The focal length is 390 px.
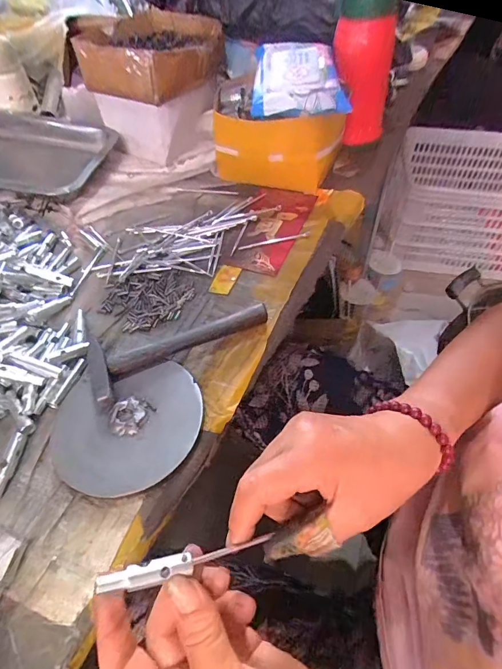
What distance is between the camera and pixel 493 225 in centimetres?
120.5

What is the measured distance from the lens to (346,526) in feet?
0.772

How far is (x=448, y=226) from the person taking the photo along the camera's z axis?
4.162 feet

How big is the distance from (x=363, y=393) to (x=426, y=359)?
0.458 metres

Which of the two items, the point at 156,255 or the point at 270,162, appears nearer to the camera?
the point at 156,255

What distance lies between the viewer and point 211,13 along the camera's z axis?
58.1 cm

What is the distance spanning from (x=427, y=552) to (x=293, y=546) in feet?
0.464

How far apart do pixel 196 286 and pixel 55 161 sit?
0.438 meters

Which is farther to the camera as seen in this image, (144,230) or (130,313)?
(144,230)

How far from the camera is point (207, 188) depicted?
56.0cm

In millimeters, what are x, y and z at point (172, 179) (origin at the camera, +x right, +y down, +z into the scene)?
(-115, -229, 569)

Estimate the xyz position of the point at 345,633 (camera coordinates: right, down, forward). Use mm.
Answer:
(89, 284, 365)

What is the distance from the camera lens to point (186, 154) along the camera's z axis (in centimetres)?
64.2

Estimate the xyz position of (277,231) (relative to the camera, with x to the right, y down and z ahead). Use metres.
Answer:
(0.033, -0.131, 0.493)

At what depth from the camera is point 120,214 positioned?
540 millimetres

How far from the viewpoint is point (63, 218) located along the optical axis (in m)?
0.526

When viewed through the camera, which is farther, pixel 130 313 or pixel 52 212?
pixel 52 212

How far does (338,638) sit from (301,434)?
0.827 feet

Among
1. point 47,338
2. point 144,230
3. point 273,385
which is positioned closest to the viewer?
point 47,338

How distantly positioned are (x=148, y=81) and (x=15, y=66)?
280 mm

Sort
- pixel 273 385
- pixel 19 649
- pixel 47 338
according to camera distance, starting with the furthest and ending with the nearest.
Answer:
1. pixel 273 385
2. pixel 47 338
3. pixel 19 649

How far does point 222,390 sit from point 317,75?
39.9cm

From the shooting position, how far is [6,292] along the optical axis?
42.1cm
